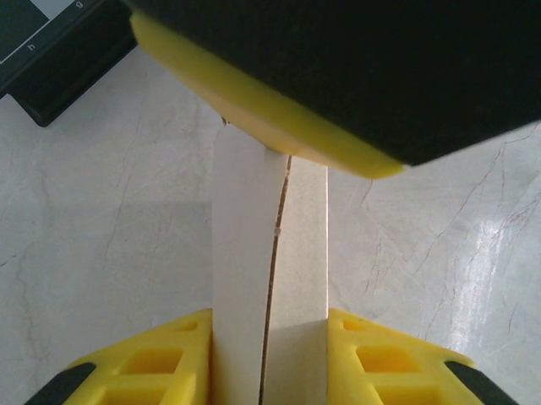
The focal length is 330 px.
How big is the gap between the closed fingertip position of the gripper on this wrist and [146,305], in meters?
0.142

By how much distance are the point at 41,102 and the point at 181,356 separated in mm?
234

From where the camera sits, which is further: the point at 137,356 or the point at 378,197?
the point at 378,197

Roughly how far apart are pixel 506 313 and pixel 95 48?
0.313 metres

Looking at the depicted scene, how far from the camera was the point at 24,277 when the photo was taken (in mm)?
218

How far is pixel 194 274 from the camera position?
0.211 meters

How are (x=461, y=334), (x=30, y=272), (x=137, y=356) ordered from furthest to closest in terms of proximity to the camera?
(x=30, y=272) → (x=461, y=334) → (x=137, y=356)

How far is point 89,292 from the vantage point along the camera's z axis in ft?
0.700

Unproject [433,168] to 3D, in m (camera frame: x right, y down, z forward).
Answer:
(0.108, -0.023, 0.213)

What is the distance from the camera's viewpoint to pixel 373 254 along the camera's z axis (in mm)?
205

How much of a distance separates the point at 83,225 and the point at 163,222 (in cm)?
5.6

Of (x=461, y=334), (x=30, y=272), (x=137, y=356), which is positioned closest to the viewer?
(x=137, y=356)

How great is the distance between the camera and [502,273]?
19.8cm

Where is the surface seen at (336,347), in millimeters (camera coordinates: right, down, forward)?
(15, 30, 70)

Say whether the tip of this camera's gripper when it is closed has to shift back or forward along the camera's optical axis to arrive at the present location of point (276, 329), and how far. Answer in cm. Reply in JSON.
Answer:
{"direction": "back", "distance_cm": 2.1}

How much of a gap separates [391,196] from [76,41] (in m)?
0.225

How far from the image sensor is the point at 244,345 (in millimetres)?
72

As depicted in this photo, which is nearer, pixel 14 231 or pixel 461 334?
pixel 461 334

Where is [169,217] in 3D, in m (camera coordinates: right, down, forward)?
(-0.063, 0.009, 0.219)

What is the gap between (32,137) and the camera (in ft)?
0.777

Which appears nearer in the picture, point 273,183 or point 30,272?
point 273,183

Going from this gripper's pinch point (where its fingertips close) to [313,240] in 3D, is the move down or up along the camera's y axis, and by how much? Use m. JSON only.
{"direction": "up", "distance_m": 0.027}

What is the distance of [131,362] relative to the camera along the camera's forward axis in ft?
0.221

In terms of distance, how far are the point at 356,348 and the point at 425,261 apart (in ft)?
0.508

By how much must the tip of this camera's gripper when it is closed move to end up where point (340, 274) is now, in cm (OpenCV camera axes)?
(4.5, 0.9, 11.2)

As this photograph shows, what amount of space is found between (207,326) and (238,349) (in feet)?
0.037

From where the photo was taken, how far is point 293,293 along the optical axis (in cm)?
7.3
